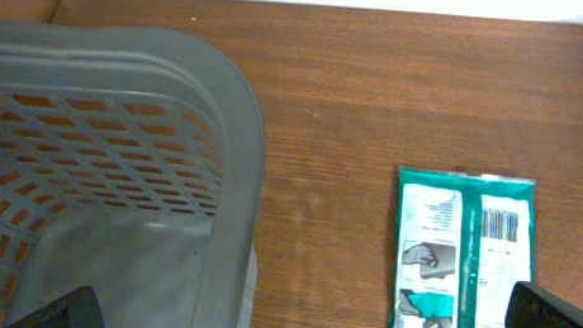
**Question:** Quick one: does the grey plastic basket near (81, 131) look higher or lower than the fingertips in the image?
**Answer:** The grey plastic basket near (81, 131) is higher in the image.

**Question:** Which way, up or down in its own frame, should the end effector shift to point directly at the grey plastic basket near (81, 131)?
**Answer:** It's down.

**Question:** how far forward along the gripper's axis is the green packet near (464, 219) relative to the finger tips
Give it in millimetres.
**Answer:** 283 mm more.

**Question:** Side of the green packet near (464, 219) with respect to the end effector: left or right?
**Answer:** The answer is right.

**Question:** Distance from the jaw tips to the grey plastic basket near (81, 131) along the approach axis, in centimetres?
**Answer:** About 17.8 cm.

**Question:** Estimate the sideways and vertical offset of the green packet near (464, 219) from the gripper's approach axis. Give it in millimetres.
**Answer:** You'd move 161 mm to the right and 165 mm down.

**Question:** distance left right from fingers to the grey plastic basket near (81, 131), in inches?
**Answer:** From here, 5.8 in to the left.

